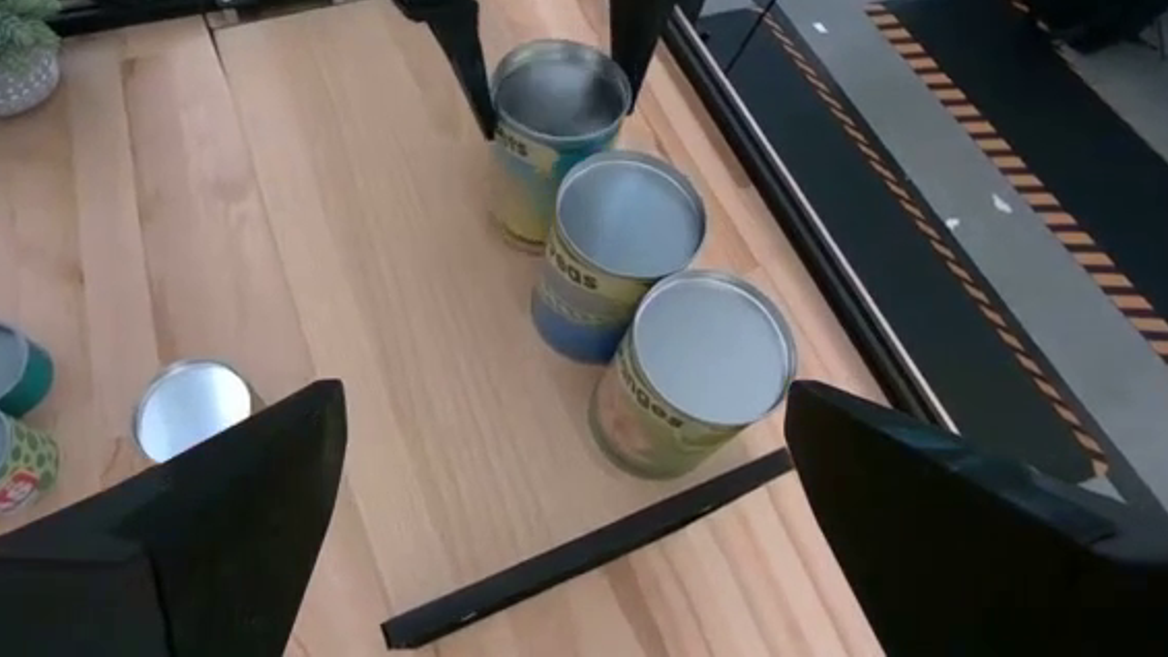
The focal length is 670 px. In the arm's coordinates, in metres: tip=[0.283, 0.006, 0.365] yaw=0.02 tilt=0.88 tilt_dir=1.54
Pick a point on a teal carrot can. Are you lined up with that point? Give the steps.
Teal carrot can: pixel (563, 96)
Spot straight below the gripper: (509, 568)
Error right in the picture ~ 0.021 m
Error up in the picture ~ 0.209 m
Picture right, in the arm's axes = (cos(yaw), sin(yaw)) = (cos(0.02), sin(0.02)) = (1.000, 0.020)
Picture up, in the arm's axes = (-sin(yaw), cos(yaw)) = (-0.020, 1.000)
Move = error right * picture right + error up * picture up = 0.021 * (1.000, 0.020) + 0.209 * (-0.020, 1.000) = (0.017, 0.209) m
Target = tip + move = (0.283, 0.006) + (0.017, 0.209) = (0.300, 0.215) m
Length of the move = sqrt(0.017**2 + 0.209**2) = 0.210 m
Lined up (within 0.02 m)? 0.210 >= 0.02, so no
